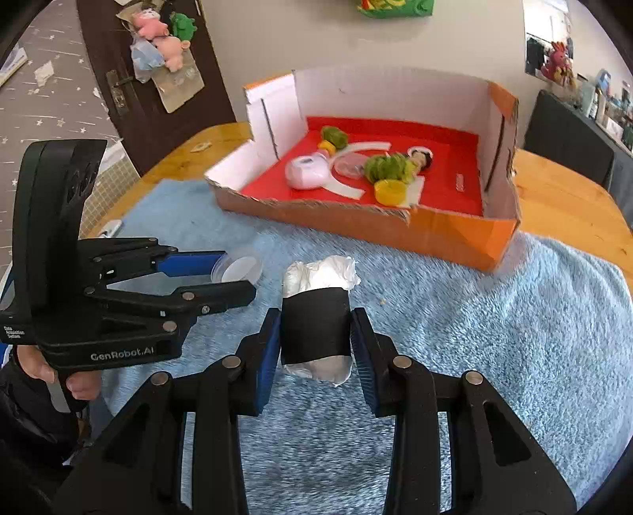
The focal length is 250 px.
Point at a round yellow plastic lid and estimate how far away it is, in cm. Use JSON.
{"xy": [390, 192], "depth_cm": 20.6}
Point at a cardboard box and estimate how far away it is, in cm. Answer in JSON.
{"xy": [455, 102], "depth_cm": 21.6}
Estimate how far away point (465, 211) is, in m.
0.187
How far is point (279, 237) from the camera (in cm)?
21.2
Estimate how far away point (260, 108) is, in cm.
26.1
